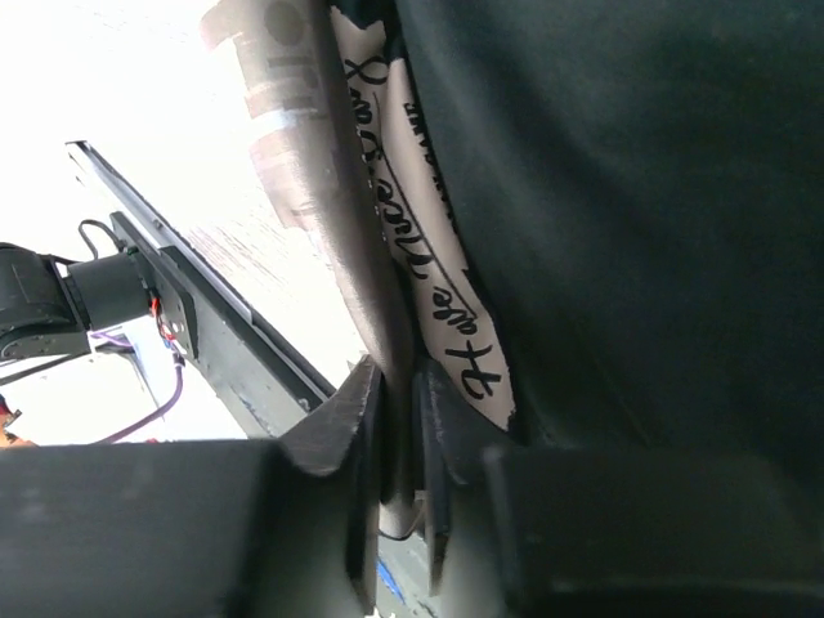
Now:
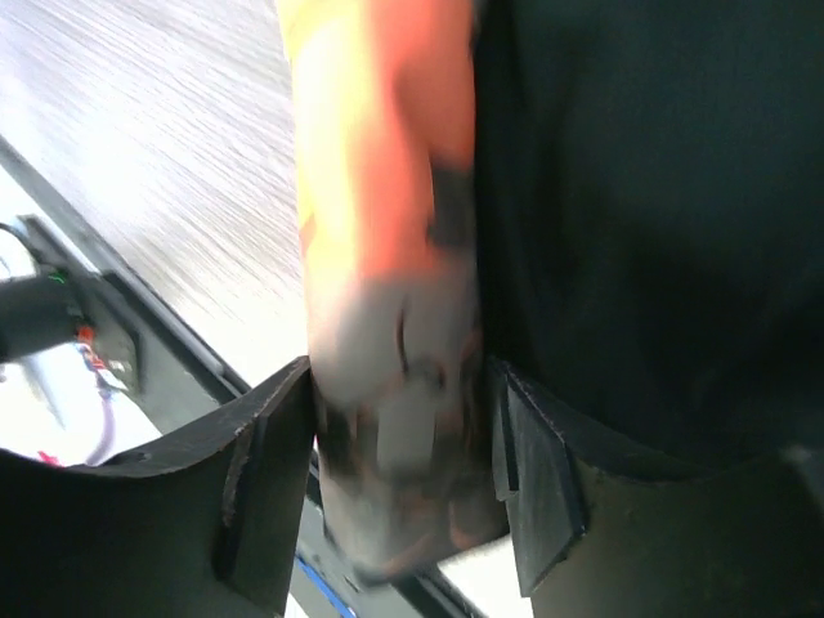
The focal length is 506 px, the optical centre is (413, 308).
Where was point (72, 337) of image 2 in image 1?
[147, 310]
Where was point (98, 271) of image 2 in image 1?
[160, 246]
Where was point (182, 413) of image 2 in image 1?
[225, 365]
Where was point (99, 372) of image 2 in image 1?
[173, 346]
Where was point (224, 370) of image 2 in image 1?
[253, 316]
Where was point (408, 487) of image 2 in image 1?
moved
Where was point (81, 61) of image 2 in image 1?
[123, 45]
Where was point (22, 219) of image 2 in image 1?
[110, 215]
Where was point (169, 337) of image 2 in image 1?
[210, 293]
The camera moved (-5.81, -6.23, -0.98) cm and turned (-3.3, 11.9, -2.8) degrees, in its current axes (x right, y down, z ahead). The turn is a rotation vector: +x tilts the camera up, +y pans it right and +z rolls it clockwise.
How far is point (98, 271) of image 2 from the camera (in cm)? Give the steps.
Match in image 1: (160, 246)
Lens distortion: small
With the camera's turn undone = (160, 246) rotated by (3.3, -11.9, 2.8) degrees = (12, 188)
Shift in x = 12 - 98 = -86 px
Pixels from centre = 12 - 413 = -401 px
Depth = (focal length · move right - pixels from centre · move ahead) / shift = (506 · (-5.81) - (-401) · (-0.98)) / (-86) = (-2939.86 - 392.98) / (-86) = -3332.84 / (-86) = 38.8 cm
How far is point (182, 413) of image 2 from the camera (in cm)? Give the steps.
Match in image 1: (225, 365)
Lens distortion: small
With the camera's turn undone = (225, 365) rotated by (3.3, -11.9, 2.8) degrees = (92, 327)
Shift in x = 92 - 182 = -90 px
Pixels from centre = 92 - 413 = -321 px
Depth = (focal length · move right - pixels from centre · move ahead) / shift = (506 · (-5.81) - (-321) · (-0.98)) / (-90) = (-2939.86 - 314.58) / (-90) = -3254.44 / (-90) = 36.2 cm
